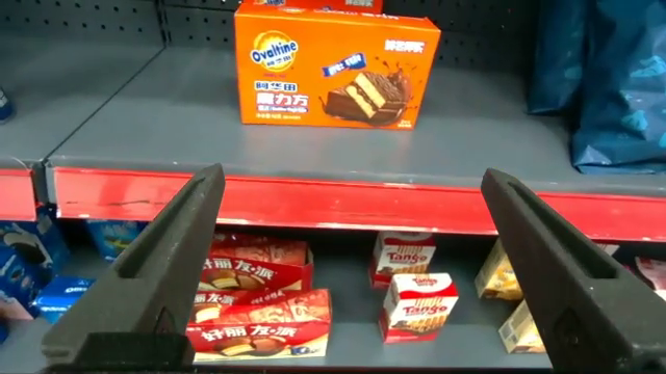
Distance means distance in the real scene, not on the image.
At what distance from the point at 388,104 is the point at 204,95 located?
0.658 feet

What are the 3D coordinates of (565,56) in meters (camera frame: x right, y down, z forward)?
(0.264, -0.146, 0.384)

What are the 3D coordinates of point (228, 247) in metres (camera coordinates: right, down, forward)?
(-0.173, 0.104, 0.574)

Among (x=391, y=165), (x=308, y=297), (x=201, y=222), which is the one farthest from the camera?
(x=308, y=297)

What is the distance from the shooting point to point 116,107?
0.339m

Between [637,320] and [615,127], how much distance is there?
1.107 ft

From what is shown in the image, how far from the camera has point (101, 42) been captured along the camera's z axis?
0.473 metres

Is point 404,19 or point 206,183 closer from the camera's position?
point 206,183

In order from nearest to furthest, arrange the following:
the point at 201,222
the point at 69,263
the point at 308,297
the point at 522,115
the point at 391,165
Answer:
the point at 201,222, the point at 391,165, the point at 522,115, the point at 308,297, the point at 69,263

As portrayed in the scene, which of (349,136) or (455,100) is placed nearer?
(349,136)

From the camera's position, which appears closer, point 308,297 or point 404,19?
point 404,19

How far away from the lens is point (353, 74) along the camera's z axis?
0.306m

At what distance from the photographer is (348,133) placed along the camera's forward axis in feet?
1.090

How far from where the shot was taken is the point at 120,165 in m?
0.273

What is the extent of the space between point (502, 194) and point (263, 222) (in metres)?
0.209

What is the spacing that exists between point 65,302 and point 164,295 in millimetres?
475

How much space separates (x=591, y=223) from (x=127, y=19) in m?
0.597

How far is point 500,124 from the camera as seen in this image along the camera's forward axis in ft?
1.246

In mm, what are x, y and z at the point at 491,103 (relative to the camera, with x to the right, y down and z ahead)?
(198, -102, 422)

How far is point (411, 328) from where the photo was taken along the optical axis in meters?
0.558

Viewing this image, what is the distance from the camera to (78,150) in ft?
0.912

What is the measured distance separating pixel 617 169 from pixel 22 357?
817 millimetres

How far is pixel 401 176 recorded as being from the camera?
0.286 m
